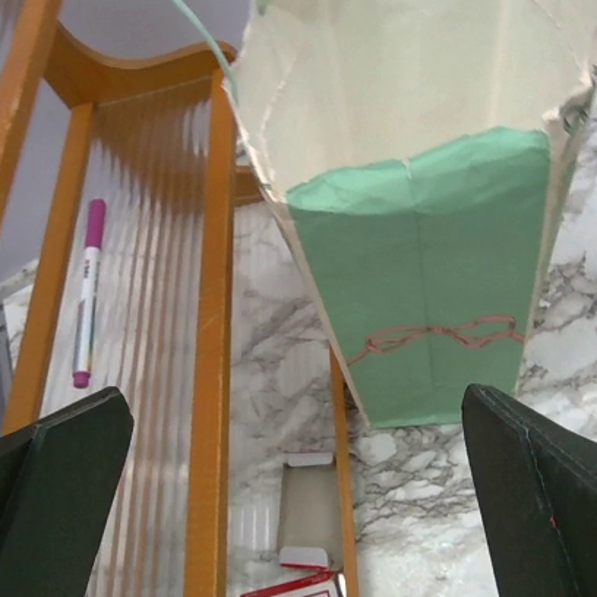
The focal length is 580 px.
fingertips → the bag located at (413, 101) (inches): 12.6
